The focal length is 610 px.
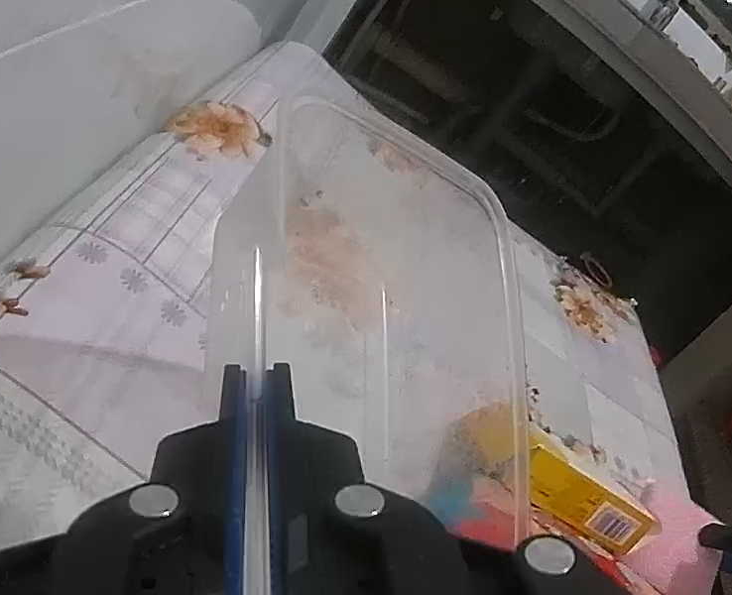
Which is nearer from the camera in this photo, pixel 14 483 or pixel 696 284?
pixel 14 483

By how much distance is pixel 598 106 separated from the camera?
4.345ft

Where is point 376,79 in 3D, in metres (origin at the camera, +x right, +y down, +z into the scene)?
(0.039, -0.571, 1.541)

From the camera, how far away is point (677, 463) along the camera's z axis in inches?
22.01

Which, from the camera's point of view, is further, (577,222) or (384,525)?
(577,222)

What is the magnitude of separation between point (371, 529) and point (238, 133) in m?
0.389

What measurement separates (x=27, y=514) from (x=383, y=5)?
1487mm

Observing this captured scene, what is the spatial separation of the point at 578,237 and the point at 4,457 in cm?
149.8

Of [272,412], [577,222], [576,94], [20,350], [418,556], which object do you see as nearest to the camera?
[418,556]

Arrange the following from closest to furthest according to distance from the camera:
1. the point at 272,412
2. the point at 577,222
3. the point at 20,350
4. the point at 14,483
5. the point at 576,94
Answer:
the point at 272,412 < the point at 14,483 < the point at 20,350 < the point at 576,94 < the point at 577,222

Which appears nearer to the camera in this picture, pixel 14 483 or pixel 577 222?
pixel 14 483

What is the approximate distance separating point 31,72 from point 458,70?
1.447m

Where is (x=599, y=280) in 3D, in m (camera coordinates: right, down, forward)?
(0.528, -0.029, 1.302)

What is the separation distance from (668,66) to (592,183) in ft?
1.569

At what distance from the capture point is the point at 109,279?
26.9 centimetres

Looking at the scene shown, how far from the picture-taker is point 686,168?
53.58 inches

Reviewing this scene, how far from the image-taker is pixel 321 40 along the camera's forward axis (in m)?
1.080

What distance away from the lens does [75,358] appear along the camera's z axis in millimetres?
232

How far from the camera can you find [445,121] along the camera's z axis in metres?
1.531

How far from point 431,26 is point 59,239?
4.573ft

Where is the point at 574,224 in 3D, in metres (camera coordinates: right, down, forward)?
(0.540, -0.174, 1.492)

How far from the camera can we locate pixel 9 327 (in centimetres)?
21.8

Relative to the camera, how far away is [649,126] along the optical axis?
49.06 inches
